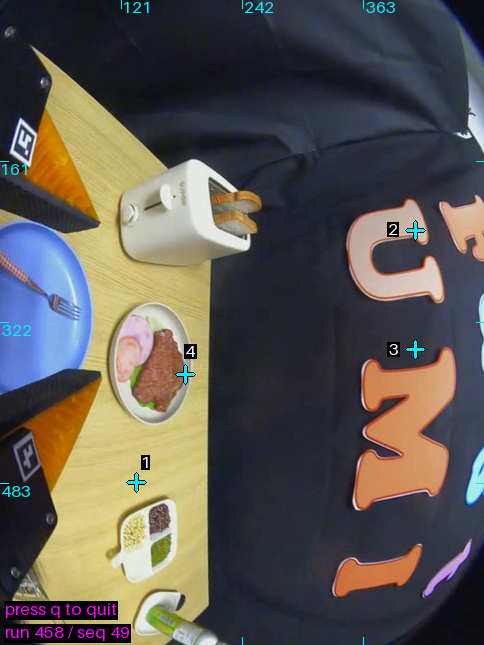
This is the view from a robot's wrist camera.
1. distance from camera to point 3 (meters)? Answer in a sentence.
That's 0.536 meters.
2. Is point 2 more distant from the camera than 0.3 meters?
Yes
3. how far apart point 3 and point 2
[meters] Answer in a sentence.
I get 0.305 meters.
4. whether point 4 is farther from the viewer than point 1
Yes
